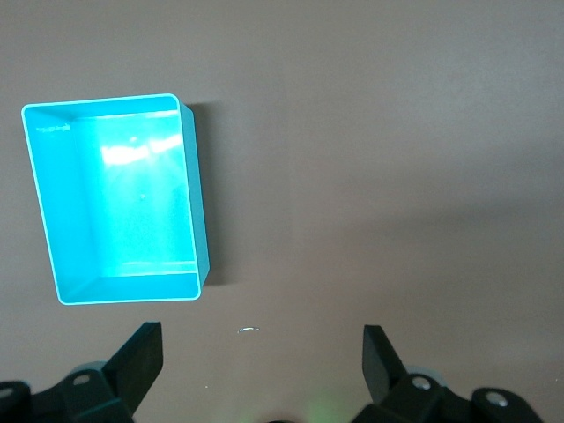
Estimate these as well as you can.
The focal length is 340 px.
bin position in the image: x=196, y=221
